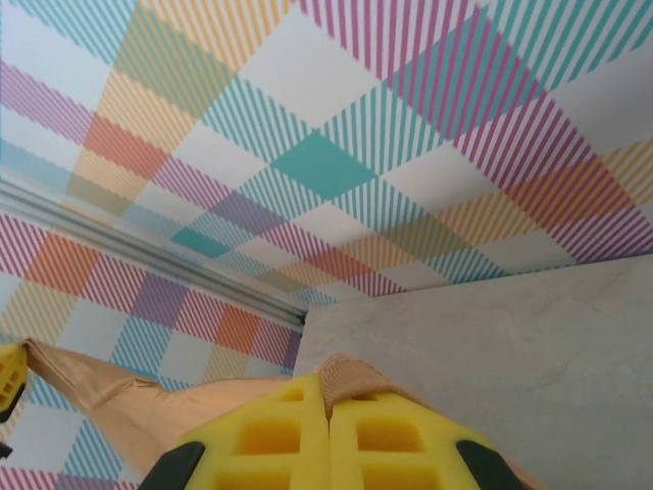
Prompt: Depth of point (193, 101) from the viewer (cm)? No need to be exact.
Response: Roughly 38 cm

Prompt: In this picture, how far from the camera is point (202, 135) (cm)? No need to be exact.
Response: Roughly 43 cm

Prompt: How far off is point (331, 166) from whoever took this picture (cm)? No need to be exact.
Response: Roughly 43 cm

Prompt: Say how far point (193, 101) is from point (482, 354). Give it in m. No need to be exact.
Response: Roughly 0.46 m

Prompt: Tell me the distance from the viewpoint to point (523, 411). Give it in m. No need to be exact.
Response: Roughly 0.46 m

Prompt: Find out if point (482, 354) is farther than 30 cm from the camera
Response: Yes

